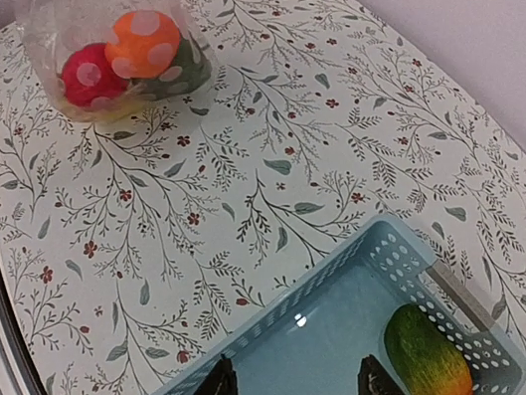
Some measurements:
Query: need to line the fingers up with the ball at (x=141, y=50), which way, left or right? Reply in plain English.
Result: Left!
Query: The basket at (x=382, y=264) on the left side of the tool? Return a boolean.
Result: false
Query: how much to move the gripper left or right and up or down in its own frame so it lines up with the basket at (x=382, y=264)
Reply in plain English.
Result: The gripper should go 87 millimetres right and 105 millimetres down.
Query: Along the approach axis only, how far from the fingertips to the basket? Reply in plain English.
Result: 195 millimetres forward.
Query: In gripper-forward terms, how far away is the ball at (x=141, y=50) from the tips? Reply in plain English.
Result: 270 millimetres ahead.
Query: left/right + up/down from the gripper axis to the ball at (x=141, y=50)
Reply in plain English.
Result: The sideways and vertical offset from the gripper's axis to the ball at (x=141, y=50) is 151 millimetres left and 95 millimetres up.
